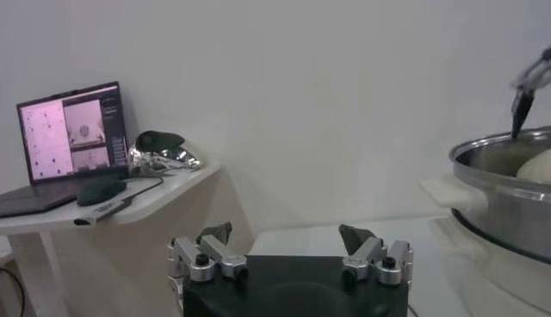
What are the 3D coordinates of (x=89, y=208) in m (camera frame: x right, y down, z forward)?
(-0.333, 0.080, 0.505)

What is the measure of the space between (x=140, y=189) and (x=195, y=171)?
0.448 ft

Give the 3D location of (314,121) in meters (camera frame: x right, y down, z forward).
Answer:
(0.096, -0.101, 0.698)

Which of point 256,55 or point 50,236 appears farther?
point 50,236

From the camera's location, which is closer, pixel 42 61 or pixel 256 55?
pixel 256 55

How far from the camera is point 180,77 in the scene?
73.8 cm

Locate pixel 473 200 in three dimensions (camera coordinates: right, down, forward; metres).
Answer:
(0.202, 0.038, 0.287)

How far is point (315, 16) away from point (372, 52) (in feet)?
0.509

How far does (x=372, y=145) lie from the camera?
68.4 centimetres

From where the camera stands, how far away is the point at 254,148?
0.738 metres

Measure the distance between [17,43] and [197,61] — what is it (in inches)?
21.65

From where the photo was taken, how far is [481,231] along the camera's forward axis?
0.979 feet

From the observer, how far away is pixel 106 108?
763 millimetres

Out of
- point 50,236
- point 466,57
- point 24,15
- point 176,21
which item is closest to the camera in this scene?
point 466,57

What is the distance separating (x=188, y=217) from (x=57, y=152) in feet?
1.389

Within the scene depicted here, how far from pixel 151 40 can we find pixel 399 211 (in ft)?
2.517

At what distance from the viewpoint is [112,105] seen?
75.8cm

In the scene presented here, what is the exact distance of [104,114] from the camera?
0.765m

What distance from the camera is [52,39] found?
2.569 feet

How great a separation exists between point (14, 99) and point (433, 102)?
1.160 m

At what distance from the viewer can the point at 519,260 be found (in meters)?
0.261

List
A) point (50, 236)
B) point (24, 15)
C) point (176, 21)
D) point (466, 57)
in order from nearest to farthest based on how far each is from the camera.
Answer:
point (466, 57)
point (176, 21)
point (24, 15)
point (50, 236)

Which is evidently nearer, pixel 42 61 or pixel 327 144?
pixel 327 144
